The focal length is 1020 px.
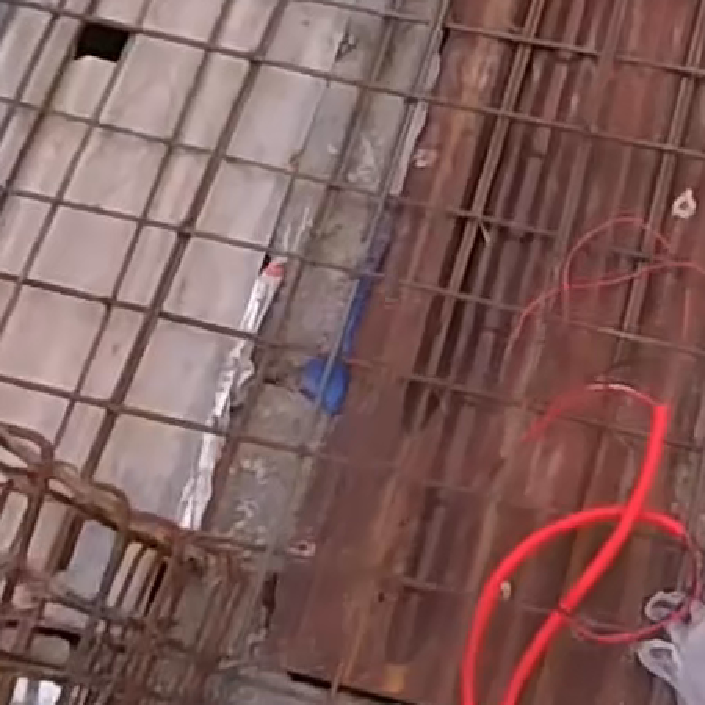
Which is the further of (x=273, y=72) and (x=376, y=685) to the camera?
(x=273, y=72)

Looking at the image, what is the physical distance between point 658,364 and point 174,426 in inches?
30.71

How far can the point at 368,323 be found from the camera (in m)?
1.714

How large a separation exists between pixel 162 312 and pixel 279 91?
1.454ft

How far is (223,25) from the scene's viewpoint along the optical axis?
6.336 ft

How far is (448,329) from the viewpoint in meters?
1.668

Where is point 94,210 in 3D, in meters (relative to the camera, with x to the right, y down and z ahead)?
(-0.418, -0.233, 1.860)

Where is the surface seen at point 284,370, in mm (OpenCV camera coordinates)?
(-102, 33, 1716)

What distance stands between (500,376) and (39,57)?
1008mm

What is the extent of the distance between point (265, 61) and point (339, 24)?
154 mm

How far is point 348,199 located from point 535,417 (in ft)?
1.677

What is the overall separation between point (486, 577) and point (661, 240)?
24.99 inches

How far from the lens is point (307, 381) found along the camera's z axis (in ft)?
5.580

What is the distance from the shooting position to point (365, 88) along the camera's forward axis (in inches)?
73.58

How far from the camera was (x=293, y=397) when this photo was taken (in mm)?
1697

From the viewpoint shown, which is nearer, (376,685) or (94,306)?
(376,685)

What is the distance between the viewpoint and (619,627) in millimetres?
1444

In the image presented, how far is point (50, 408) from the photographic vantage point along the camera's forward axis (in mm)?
1721

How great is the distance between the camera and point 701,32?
1.796 m

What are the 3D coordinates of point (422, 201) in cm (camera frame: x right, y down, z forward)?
(12.6, -25.5, 177.6)
